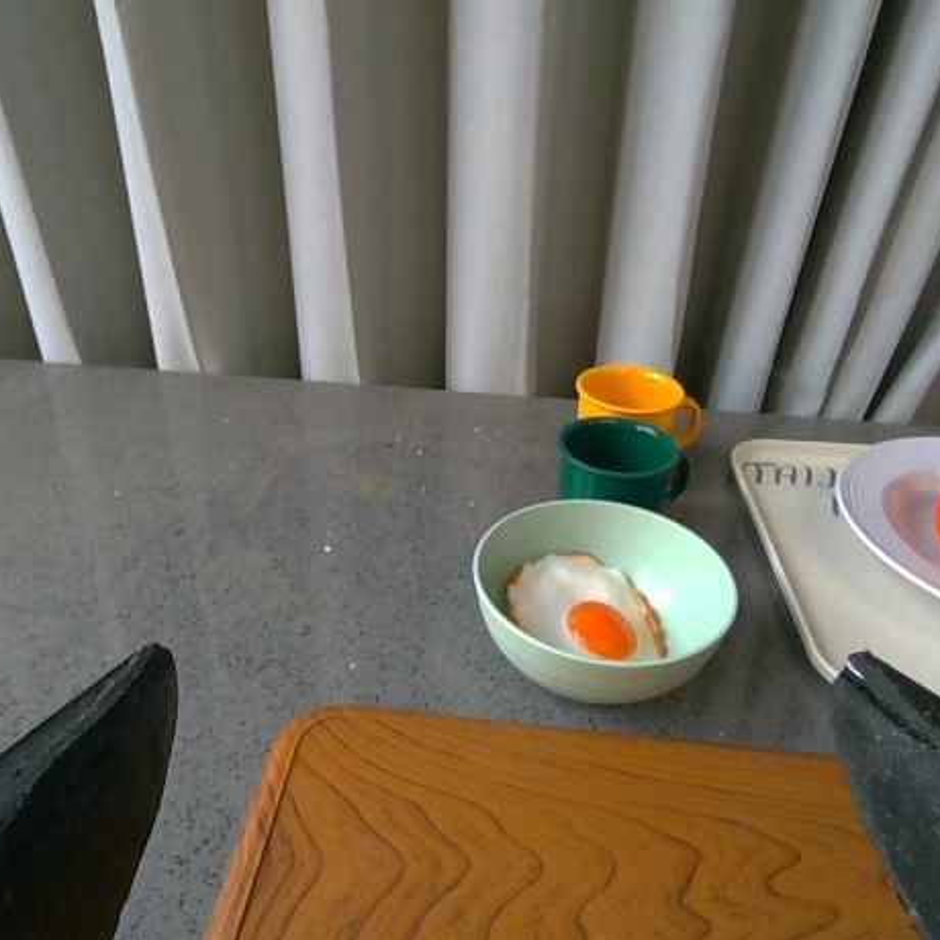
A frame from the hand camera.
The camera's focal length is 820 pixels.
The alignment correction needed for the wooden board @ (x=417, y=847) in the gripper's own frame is 1.1cm to the left and 20.9cm down.
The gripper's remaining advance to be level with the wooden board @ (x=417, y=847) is 13.2cm.
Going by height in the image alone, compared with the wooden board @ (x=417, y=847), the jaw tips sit higher.
